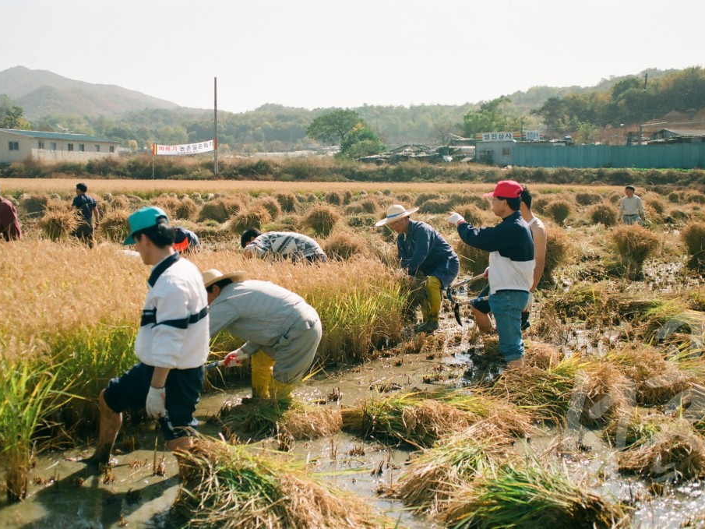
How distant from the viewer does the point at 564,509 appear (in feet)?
11.2

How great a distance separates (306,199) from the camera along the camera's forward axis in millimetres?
25311

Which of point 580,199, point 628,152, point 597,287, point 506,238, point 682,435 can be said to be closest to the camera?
point 682,435

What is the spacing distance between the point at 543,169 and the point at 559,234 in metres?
35.2

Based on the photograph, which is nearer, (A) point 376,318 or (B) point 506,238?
(B) point 506,238

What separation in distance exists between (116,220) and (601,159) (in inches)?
1675

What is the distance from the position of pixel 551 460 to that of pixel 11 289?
4.15 metres

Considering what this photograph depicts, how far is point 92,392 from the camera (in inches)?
189

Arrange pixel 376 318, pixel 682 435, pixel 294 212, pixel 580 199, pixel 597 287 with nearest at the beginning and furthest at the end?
pixel 682 435 < pixel 376 318 < pixel 597 287 < pixel 294 212 < pixel 580 199

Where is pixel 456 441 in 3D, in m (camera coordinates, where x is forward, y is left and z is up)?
(4.32, -0.65, -1.11)

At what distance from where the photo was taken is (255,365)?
5.25 meters

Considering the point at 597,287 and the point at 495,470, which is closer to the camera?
the point at 495,470

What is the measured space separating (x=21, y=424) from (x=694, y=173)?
41.7 m

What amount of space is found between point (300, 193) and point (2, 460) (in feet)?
80.5

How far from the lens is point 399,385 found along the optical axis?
5989 millimetres

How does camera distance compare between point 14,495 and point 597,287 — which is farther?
point 597,287

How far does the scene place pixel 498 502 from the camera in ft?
11.7

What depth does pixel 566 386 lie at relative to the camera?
17.9 feet

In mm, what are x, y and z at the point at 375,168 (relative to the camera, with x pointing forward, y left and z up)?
(49520, -1625, 6901)

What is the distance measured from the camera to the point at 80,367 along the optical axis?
473cm

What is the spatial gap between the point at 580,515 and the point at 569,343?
4.22 metres

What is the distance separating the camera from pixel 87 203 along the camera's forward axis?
12013 millimetres

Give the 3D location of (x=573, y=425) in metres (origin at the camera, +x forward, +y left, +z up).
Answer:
(5.09, -1.63, -1.19)
